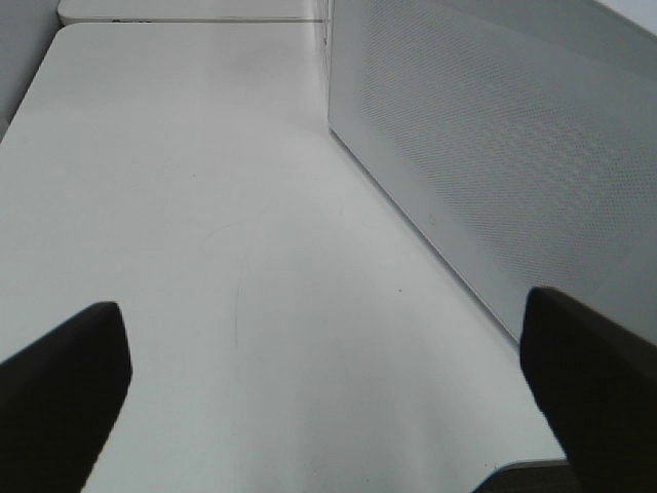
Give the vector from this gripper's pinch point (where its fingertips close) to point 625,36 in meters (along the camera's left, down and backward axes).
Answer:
(-0.135, -0.116, -0.110)

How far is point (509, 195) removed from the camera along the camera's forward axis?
0.335m

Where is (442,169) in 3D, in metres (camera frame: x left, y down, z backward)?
(-0.090, -0.042, -0.391)

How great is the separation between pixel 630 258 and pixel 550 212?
0.053m

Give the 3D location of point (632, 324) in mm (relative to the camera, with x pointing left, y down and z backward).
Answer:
(-169, 55, -282)

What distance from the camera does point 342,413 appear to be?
1.168 ft

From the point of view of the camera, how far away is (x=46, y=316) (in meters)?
0.398

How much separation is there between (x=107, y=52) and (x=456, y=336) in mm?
540

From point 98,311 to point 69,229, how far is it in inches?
15.40

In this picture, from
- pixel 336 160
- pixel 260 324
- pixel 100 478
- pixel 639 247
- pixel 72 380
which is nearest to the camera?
pixel 72 380

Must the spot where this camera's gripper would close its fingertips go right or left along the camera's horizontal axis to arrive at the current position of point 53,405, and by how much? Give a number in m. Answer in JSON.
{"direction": "left", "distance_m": 0.048}

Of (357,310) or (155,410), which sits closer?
(155,410)

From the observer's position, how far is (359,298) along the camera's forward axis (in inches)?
16.46

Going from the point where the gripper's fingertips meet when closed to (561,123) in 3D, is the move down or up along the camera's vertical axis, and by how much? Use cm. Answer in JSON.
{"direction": "up", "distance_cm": 8.7}

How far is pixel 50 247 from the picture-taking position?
1.450 feet

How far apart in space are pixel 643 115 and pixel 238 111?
0.424 metres

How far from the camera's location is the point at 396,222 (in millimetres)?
473

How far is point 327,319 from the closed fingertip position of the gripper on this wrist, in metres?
0.286

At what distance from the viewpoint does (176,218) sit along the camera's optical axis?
0.467 m

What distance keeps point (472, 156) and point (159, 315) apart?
10.49 inches

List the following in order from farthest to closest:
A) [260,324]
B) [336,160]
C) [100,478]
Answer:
[336,160], [260,324], [100,478]

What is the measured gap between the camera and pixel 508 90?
305mm

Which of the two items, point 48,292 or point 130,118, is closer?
point 48,292

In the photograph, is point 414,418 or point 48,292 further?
point 48,292

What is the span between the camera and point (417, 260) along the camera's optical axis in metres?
0.445

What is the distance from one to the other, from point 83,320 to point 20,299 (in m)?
0.363

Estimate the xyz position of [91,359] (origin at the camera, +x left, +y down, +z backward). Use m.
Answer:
(0.047, 0.027, -0.103)
